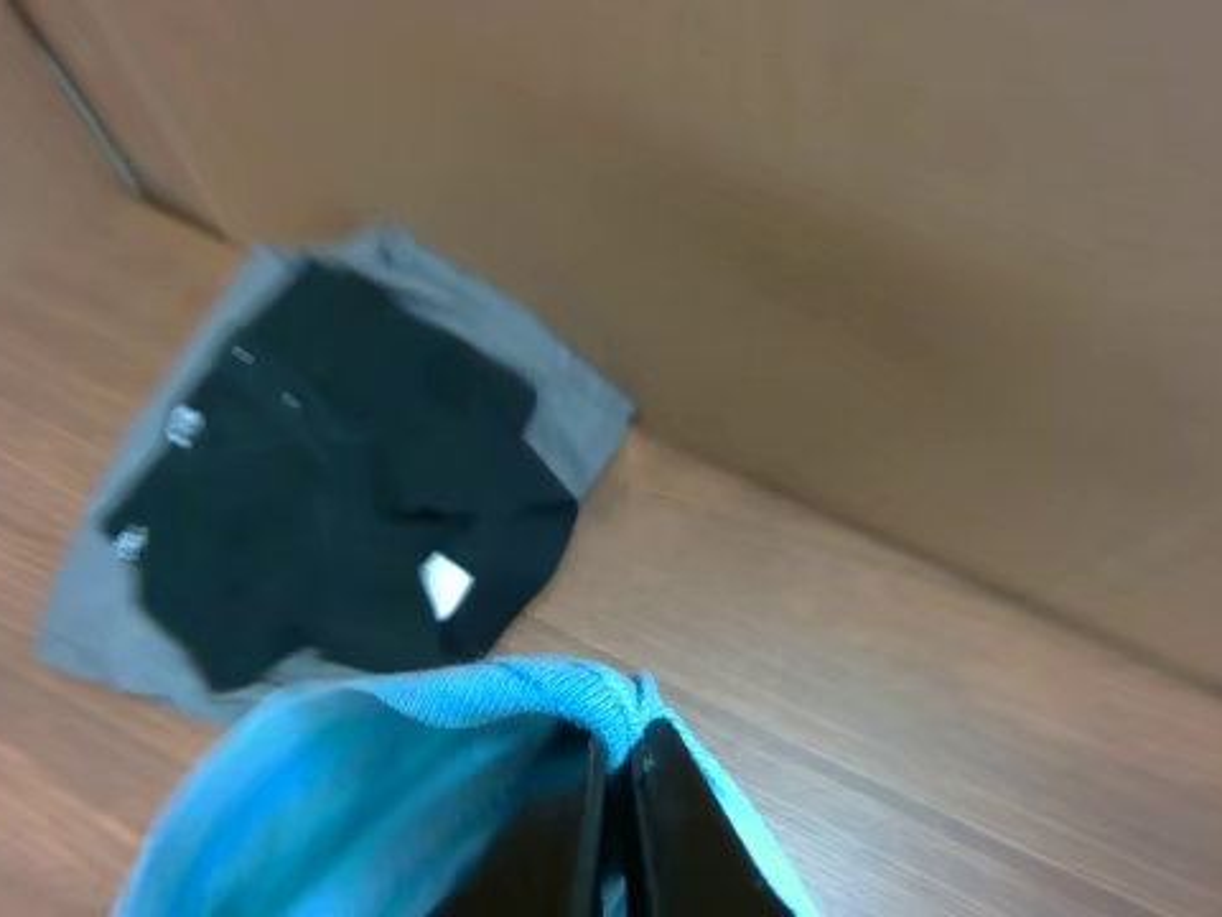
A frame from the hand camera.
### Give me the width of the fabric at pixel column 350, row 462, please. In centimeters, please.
22.4 centimeters

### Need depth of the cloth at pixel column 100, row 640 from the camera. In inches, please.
18.2 inches

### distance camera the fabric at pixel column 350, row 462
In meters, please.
0.458 meters

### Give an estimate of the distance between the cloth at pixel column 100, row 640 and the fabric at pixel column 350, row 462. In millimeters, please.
175 millimeters

